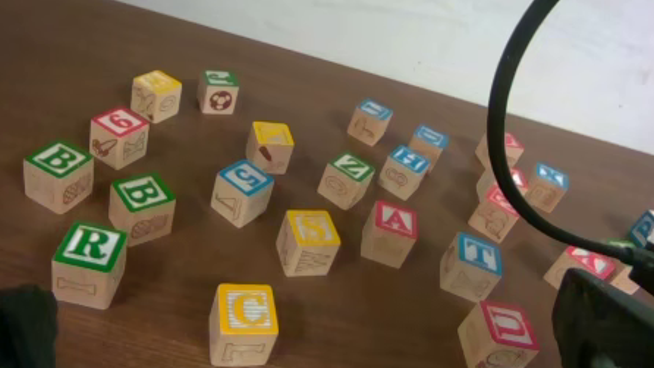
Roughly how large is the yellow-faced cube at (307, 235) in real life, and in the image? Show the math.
Physical size ≈ 4.1 cm
Edges: (307, 210), (307, 274)
Size in pixels = 274 - 210 = 64 px
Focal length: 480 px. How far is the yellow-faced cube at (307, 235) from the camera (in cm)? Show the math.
Distance = focal length · physical size / size in pixels = 480 · 4.1 / 64 = 30.7 cm
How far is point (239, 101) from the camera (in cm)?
47.3
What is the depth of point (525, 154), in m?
0.54
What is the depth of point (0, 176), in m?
0.31
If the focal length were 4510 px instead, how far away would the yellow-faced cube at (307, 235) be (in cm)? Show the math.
Distance = focal length · physical size / size in pixels = 4510 · 4.1 / 64 = 288.9 cm
